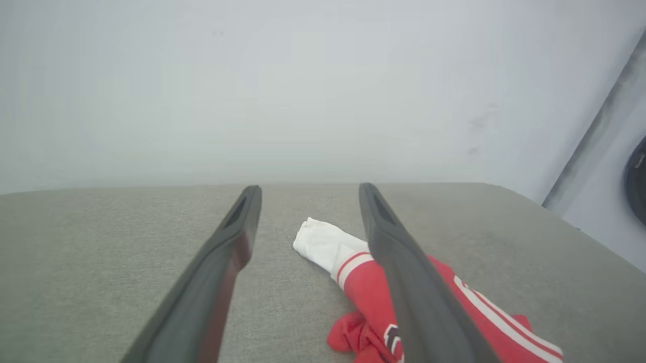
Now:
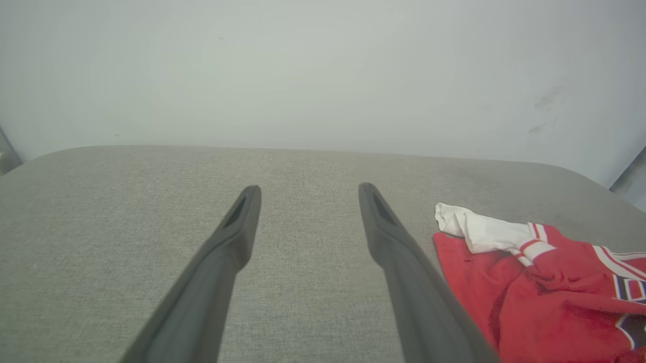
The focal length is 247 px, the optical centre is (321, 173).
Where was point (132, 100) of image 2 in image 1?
[70, 139]
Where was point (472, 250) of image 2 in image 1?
hidden
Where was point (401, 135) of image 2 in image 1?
[353, 162]
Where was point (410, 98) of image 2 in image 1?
[357, 128]
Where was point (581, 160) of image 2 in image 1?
[517, 175]
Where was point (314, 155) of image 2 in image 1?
[262, 190]
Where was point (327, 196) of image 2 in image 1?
[270, 235]
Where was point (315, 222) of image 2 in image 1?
[254, 264]
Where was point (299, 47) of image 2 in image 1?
[245, 83]
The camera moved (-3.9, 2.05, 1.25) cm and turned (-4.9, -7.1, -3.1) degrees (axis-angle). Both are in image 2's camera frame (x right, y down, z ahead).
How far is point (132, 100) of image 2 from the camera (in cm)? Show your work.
Match in image 1: (70, 139)
Lens distortion: too large to triangulate
Estimated depth ≈ 55.1 cm
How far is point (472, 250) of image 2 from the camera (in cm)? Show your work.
Match in image 1: hidden, so can't triangulate
Estimated depth ≈ 25.1 cm
